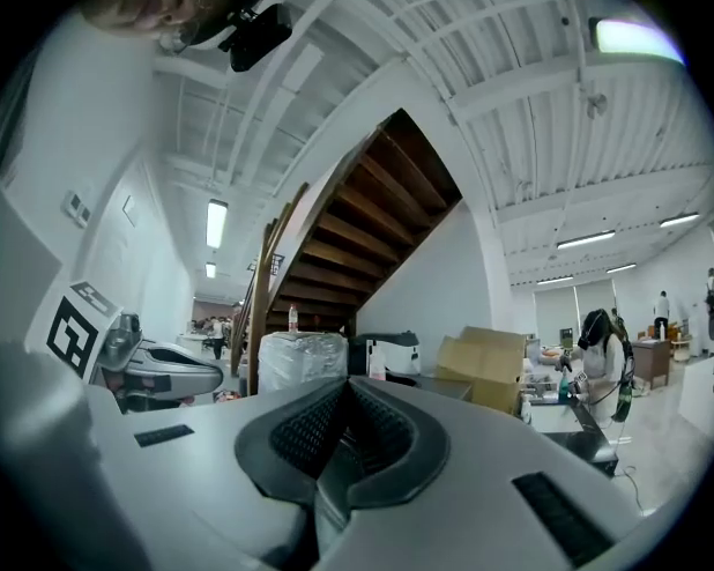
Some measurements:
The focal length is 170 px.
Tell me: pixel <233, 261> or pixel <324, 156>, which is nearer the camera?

pixel <324, 156>

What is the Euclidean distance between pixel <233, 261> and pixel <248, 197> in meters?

2.00

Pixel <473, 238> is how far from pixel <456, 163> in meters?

0.80

